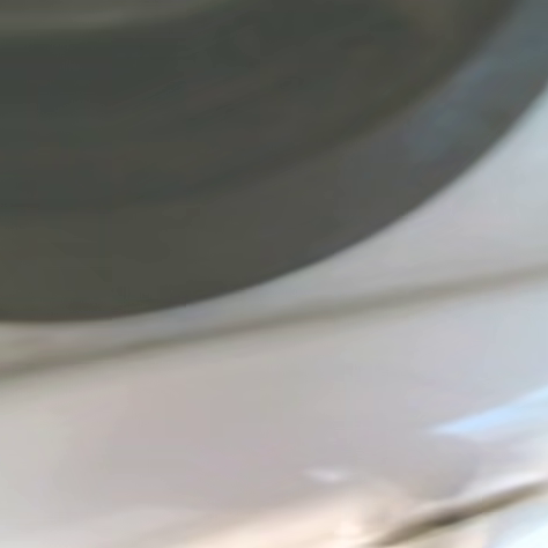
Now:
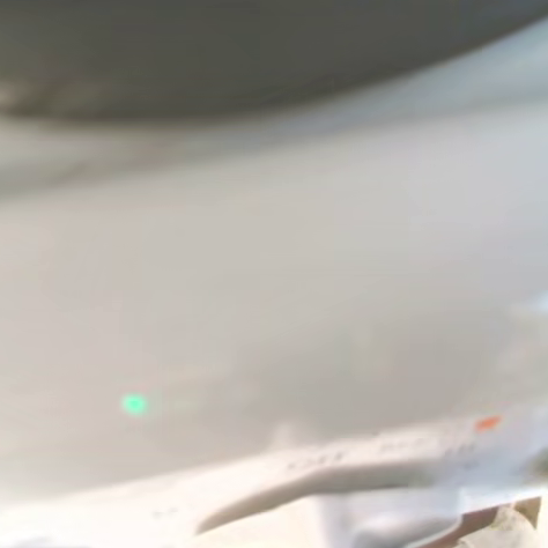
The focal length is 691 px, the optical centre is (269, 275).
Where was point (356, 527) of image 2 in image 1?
out of view
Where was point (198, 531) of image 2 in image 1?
out of view
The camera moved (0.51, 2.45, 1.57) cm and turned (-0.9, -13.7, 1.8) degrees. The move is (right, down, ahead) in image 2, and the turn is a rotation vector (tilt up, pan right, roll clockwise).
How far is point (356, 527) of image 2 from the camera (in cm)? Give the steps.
Match in image 1: out of view, so can't triangulate
Depth by eye ~ 11.0 cm
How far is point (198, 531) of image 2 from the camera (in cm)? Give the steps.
Match in image 1: out of view, so can't triangulate
Depth by eye ~ 11.8 cm
